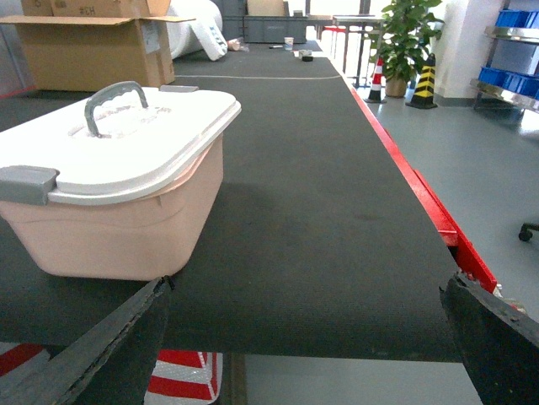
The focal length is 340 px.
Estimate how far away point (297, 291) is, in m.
0.415
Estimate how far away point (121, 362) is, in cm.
7.8
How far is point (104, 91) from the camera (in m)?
0.391
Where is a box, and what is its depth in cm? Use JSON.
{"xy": [110, 223], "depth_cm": 34.4}
